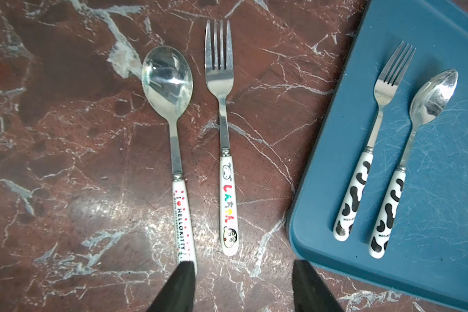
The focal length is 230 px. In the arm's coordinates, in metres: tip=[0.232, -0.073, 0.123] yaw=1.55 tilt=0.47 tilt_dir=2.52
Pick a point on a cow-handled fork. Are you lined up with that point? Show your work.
Cow-handled fork: at (219, 62)
Where the gripper would land: (207, 188)
Offset right in the image: about 0.011 m
Offset up in the image: about 0.100 m
Image right, in the arm's axes = (cos(yaw), sin(yaw)) = (cos(1.55), sin(1.55)) = (0.021, 1.000)
Image up, in the arm's axes = (-sin(yaw), cos(yaw)) = (-1.000, 0.021)
Move = offset right * image right + offset up * image up = 0.011 * (0.021, 1.000) + 0.100 * (-1.000, 0.021) = (-0.100, 0.013) m
New position = tip + move = (0.232, -0.073) + (-0.100, 0.013) = (0.132, -0.060) m
Distance to move = sqrt((-0.100)^2 + 0.013^2) = 0.101 m
Lined up (within 0.02 m)? 0.101 >= 0.02, so no
